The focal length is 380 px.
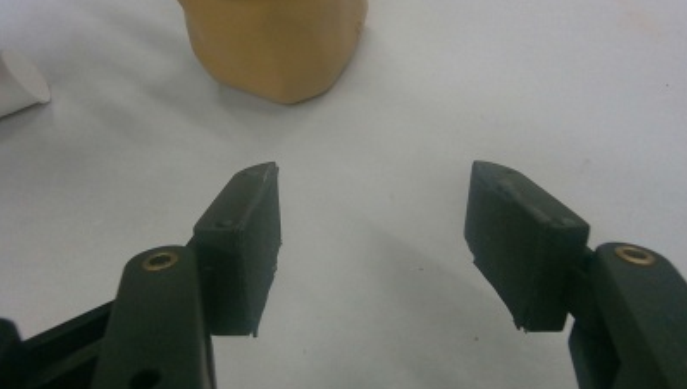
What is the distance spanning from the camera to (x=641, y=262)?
0.065 m

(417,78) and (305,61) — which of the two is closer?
(305,61)

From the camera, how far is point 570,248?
2.78 inches

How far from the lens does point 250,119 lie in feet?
0.569

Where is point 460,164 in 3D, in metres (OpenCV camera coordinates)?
(0.048, -0.012, 0.154)

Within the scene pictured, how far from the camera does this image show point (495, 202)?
0.285ft

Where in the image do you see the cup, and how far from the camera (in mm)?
(278, 38), 139 mm

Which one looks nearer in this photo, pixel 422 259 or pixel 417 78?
pixel 422 259

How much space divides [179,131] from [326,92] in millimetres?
70

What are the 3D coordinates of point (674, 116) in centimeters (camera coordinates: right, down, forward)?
(14.1, -3.4, 15.7)

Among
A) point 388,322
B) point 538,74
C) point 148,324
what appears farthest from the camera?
point 538,74

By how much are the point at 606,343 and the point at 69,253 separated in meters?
0.174

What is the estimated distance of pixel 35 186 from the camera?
0.164 metres

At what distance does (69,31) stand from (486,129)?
0.236m

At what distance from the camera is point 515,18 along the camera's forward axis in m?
0.193

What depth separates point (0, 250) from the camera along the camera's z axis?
0.151 meters

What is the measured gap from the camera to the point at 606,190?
14.4cm

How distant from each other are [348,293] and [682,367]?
9.6 centimetres
